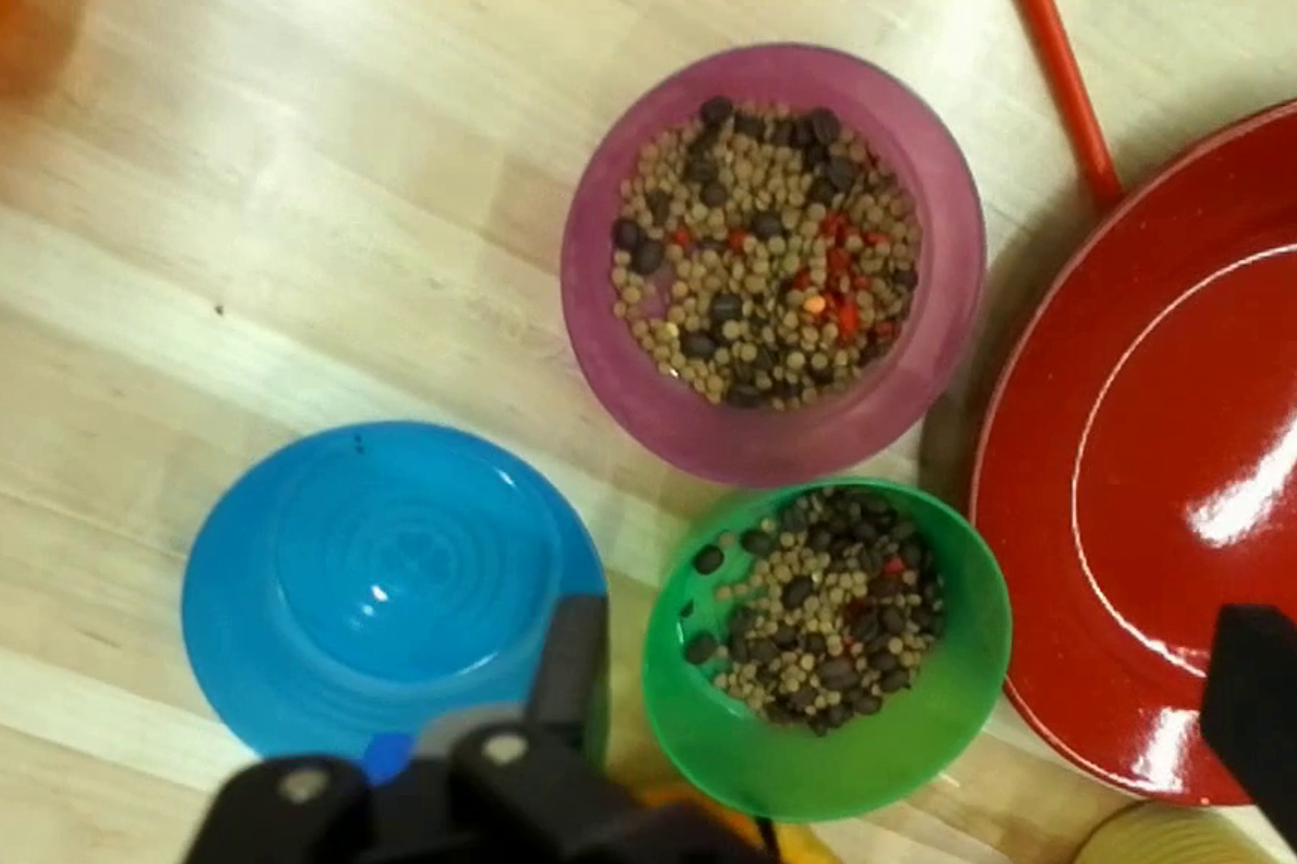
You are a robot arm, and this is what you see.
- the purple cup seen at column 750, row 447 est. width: 0.121 metres
